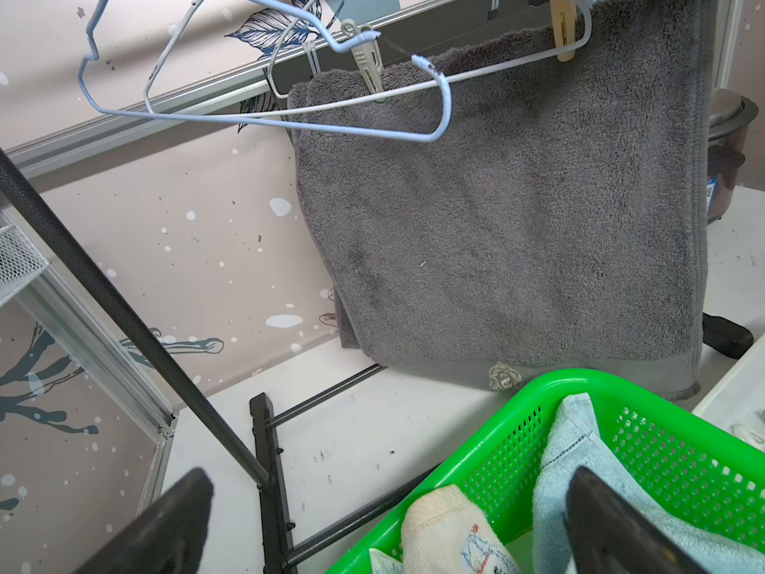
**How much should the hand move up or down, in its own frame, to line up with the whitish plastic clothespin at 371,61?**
up: 10.6 cm

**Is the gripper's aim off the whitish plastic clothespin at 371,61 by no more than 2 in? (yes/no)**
no

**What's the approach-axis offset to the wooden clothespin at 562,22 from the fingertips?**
24.8 cm

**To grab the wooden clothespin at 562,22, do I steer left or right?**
right

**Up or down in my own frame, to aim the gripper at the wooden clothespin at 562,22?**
up

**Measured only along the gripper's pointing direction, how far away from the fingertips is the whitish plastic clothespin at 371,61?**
29.8 cm

